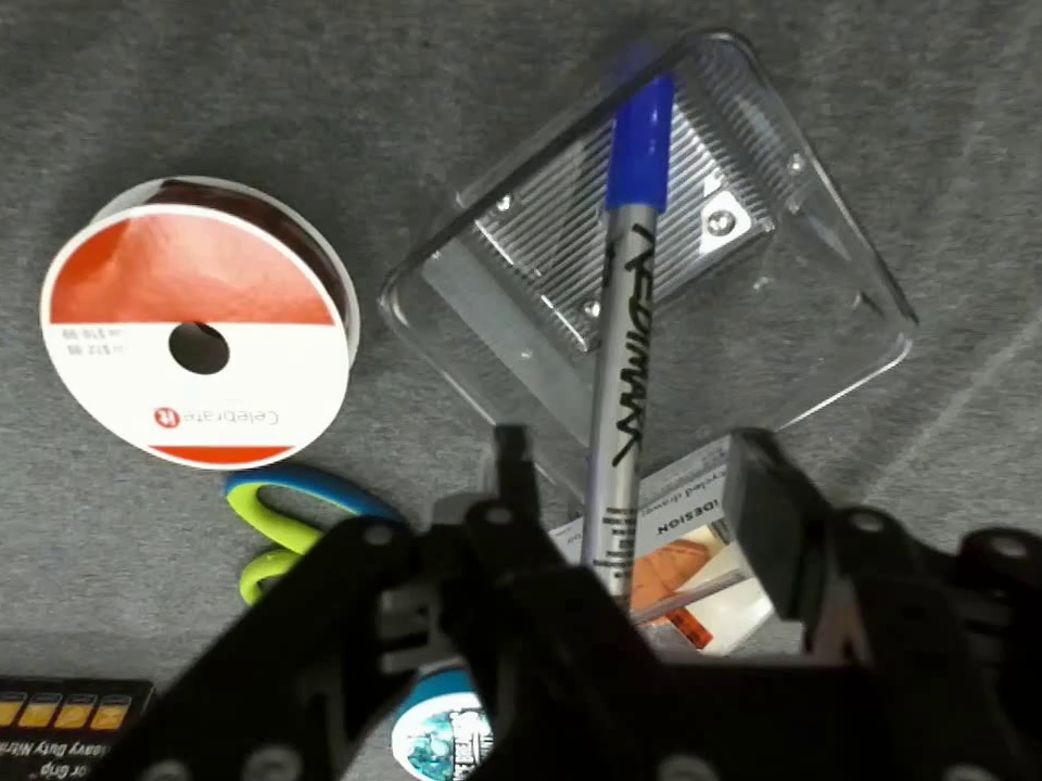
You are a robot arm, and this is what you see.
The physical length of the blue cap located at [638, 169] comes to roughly 34 millimeters.
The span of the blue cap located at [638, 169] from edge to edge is 16 millimeters.
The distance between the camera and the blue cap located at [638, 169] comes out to 216 millimeters.
